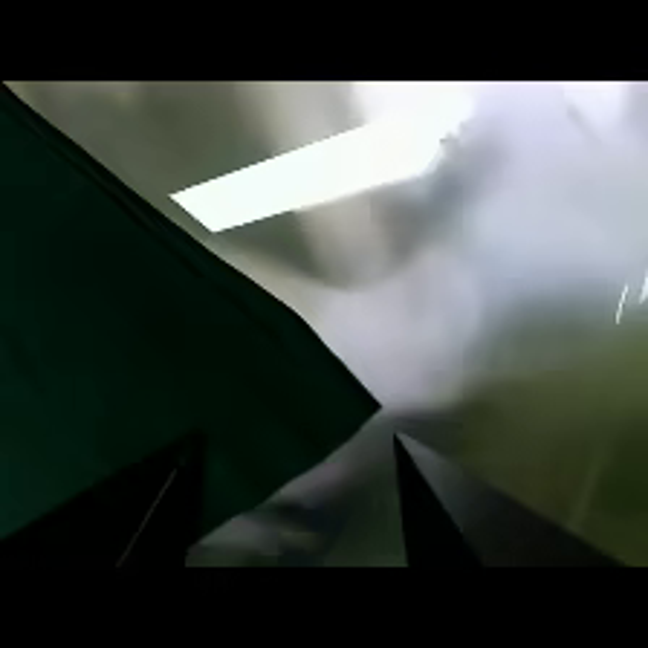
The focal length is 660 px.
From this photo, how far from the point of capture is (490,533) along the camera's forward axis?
0.109 meters

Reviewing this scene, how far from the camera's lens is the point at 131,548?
11.7cm

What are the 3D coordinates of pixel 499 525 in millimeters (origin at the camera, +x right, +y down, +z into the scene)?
(37, 28, 112)

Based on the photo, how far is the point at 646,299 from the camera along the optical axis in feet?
0.592

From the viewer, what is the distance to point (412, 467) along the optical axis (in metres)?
0.145

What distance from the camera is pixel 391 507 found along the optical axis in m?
0.263

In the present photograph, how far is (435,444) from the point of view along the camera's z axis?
24.0cm

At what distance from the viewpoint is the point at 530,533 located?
109 millimetres

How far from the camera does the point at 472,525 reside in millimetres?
113

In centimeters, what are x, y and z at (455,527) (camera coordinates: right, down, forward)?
(3.1, 3.0, 11.8)

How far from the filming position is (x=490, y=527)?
111 millimetres

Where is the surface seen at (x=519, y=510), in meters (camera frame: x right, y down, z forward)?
(0.043, 0.027, 0.120)
